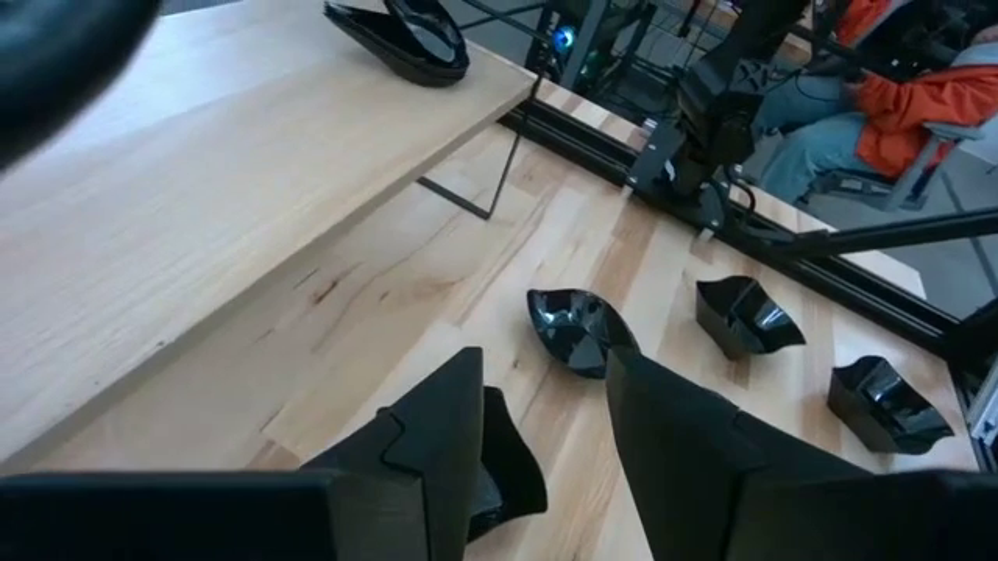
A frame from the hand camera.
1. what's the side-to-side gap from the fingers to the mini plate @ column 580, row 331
right: 5.2 centimeters
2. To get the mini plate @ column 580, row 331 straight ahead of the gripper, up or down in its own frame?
down
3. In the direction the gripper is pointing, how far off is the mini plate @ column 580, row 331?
27.2 centimeters
